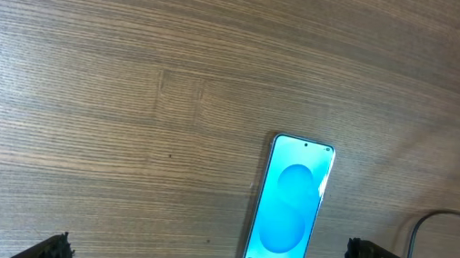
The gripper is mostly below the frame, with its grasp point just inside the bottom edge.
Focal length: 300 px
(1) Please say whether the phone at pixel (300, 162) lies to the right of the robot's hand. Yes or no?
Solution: Yes
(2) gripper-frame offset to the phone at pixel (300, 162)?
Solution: Right 8.6 cm, down 6.8 cm, forward 18.9 cm
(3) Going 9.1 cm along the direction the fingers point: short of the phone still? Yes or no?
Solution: Yes
